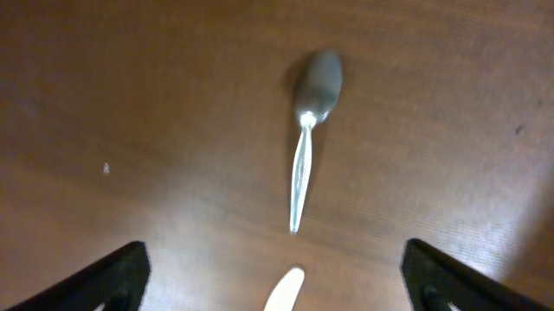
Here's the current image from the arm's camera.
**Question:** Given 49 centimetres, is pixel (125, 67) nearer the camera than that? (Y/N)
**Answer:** Y

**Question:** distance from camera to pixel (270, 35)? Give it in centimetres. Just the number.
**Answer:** 17.3

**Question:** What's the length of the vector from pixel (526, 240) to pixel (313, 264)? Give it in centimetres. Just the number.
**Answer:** 14.4

